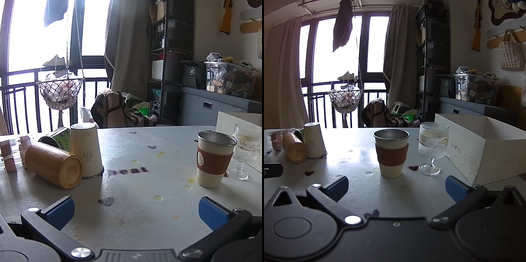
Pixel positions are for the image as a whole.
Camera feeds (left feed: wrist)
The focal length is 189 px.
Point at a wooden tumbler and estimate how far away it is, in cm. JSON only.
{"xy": [54, 165], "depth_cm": 31.9}
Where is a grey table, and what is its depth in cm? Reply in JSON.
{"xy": [142, 197], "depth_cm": 33.7}
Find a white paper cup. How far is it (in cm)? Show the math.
Position in the image: (86, 150)
Edges: (81, 122), (89, 178)
Apparent span = √((89 - 81)² + (178 - 122)²) = 57 px
Actual span ≈ 11.9 cm
Distance = focal length · actual span / apparent span = 189 · 11.9 / 57 = 39.5 cm
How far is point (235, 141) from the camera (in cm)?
34.6
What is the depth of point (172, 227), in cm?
26.7
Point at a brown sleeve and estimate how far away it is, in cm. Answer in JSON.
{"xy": [214, 162], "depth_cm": 34.0}
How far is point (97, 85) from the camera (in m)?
1.992
